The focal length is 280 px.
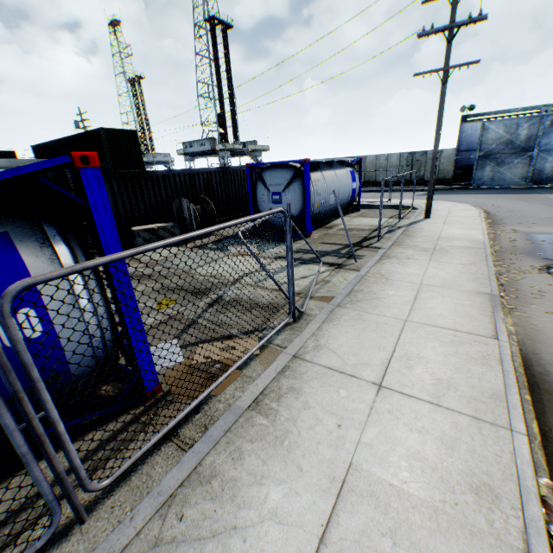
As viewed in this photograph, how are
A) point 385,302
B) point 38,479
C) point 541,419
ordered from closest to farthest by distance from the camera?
1. point 38,479
2. point 541,419
3. point 385,302

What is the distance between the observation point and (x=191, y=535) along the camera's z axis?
7.48 feet

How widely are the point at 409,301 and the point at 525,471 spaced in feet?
11.3

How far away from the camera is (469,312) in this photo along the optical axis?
17.1 ft

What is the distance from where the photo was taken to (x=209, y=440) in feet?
10.1

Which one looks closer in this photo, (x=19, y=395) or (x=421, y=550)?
(x=19, y=395)

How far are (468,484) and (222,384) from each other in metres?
2.87

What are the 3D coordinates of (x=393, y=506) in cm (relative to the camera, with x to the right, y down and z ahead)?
(100, 198, 237)

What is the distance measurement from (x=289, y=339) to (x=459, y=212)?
14175 mm

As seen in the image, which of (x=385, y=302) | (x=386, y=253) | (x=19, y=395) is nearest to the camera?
(x=19, y=395)

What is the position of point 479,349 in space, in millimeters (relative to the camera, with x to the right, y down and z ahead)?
(3096, 1111, 4207)

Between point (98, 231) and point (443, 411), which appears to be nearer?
point (98, 231)

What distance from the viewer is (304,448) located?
292 cm

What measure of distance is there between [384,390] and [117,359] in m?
3.41

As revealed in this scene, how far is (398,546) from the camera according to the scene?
2.13 metres

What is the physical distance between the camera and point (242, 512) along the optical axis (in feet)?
7.89

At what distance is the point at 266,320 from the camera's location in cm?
540

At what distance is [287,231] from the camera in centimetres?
457

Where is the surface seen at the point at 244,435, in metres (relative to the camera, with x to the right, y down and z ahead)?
(-0.35, 1.78, 3.11)

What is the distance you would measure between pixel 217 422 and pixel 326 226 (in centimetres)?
1117

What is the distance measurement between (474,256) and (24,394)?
9.83 metres

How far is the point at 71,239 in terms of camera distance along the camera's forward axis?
279cm

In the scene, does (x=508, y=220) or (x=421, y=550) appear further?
(x=508, y=220)
